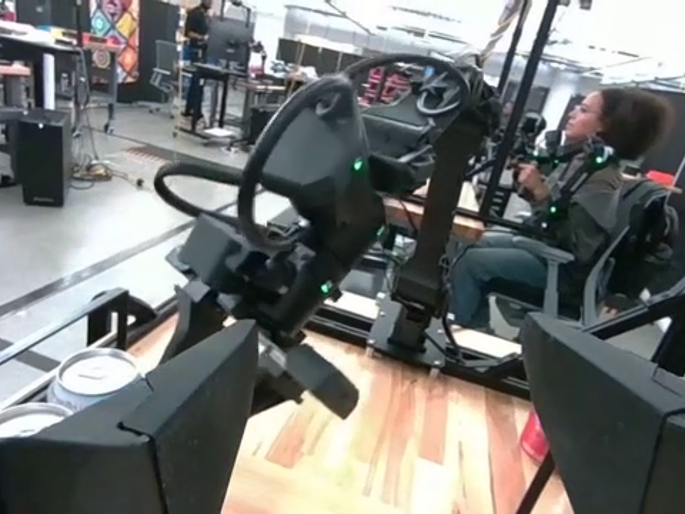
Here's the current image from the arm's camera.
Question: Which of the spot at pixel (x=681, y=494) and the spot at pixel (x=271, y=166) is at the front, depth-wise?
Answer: the spot at pixel (x=681, y=494)

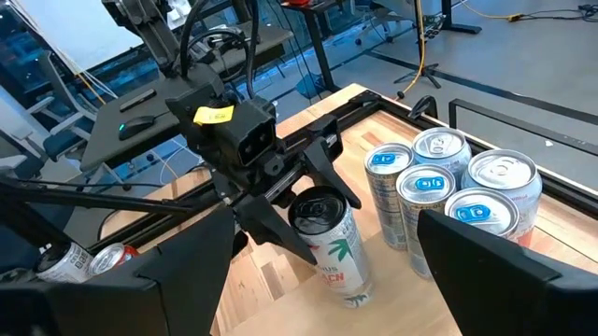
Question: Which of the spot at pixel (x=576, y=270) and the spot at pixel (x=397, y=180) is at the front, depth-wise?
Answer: the spot at pixel (x=576, y=270)

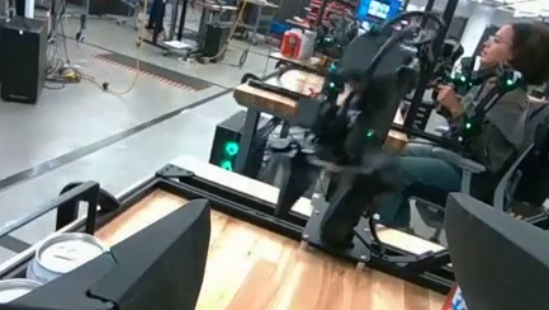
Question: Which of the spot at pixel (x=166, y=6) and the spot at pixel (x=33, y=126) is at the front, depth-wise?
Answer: the spot at pixel (x=33, y=126)

